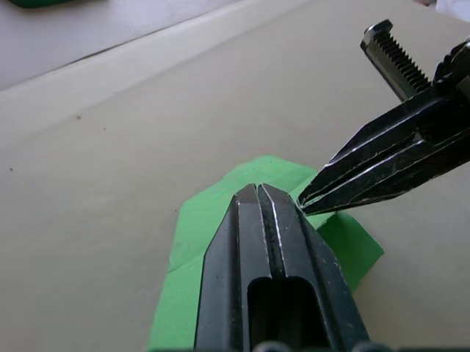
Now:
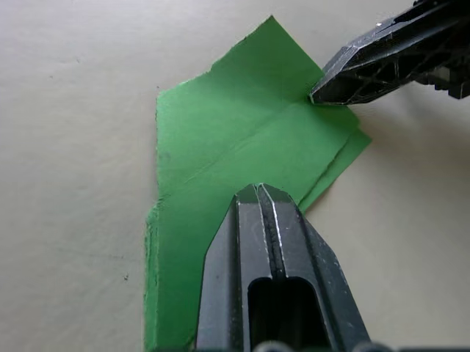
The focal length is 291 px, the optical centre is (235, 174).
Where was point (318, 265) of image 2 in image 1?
on the gripper
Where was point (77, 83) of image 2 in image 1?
[115, 211]
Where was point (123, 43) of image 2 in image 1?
[149, 167]
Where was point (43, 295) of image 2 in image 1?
out of view
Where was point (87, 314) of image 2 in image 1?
out of view
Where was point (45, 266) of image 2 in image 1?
out of view
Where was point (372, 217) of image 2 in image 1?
hidden
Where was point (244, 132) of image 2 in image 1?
hidden
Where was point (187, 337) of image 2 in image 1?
out of view
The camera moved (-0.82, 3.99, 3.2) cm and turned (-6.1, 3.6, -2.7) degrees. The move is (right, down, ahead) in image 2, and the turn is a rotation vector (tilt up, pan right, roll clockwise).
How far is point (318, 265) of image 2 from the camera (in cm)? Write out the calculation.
Same point in image 1: it moves with the camera, so can't triangulate
Depth ≈ 6.2 cm
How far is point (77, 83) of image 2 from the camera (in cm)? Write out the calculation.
Same point in image 1: (115, 211)
Lens distortion: small
Without the rotation = (115, 211) rotated by (6.1, -3.6, 2.7) degrees = (93, 174)
Disparity in y = 174 − 83 = 91 px
Pixels from centre = 174 − 174 = 0 px
Depth = (focal length × move down − pixels from centre × move ahead) ÷ disparity = (291 × 3.99 − 0 × 3.2) ÷ 91 = (1161.09 − 0) ÷ 91 = 1161.09 ÷ 91 = 12.8 cm
